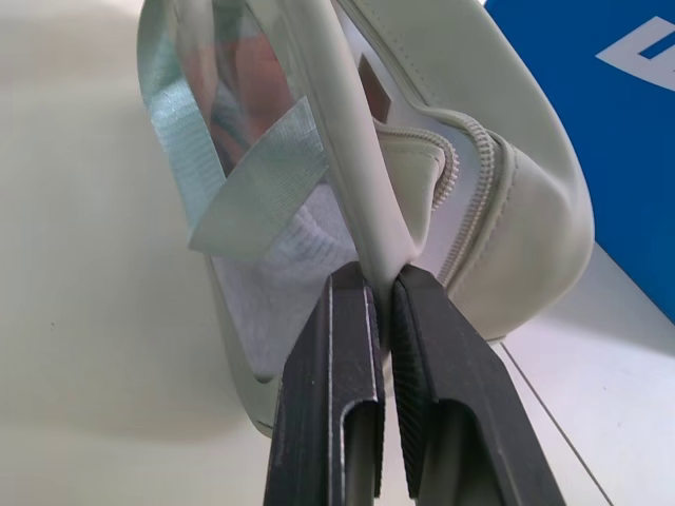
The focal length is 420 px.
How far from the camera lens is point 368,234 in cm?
8.2

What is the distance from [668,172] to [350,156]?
27.5 centimetres

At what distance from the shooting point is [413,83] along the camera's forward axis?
0.416 feet

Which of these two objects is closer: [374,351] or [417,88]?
[374,351]

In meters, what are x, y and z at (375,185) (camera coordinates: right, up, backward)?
(0.009, 0.014, -0.084)

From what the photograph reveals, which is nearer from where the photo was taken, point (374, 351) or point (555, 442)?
point (374, 351)

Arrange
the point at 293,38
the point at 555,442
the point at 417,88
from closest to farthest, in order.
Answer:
1. the point at 293,38
2. the point at 417,88
3. the point at 555,442

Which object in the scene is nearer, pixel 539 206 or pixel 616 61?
pixel 539 206

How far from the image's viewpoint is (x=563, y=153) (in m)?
0.11

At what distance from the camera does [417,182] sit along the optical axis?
0.09 meters

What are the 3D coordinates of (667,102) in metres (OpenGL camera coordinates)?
(0.202, 0.090, -0.247)

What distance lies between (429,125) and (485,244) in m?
0.04

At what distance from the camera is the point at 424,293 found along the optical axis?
0.07 metres

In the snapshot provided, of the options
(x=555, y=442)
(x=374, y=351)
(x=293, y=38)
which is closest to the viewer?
(x=374, y=351)

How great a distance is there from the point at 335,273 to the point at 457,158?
4.2cm

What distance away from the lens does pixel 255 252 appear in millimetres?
140

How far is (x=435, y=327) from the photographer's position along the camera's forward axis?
6.7 cm

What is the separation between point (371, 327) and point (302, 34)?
6.6 cm

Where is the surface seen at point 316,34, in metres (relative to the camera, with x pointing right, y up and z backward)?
(-0.003, 0.048, -0.090)

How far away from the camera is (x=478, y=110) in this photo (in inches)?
4.76

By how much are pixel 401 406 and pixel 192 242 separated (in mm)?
102

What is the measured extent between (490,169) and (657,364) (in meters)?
0.27

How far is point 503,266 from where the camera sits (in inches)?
4.41
